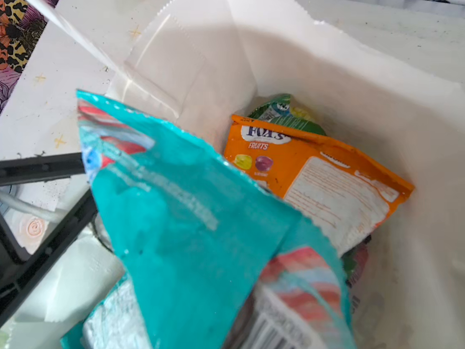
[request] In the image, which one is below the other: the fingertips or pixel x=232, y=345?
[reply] pixel x=232, y=345
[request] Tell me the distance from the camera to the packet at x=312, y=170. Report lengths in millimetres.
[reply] approx. 191 mm
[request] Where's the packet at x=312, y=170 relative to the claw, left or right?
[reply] right
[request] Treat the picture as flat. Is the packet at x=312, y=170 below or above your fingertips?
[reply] above
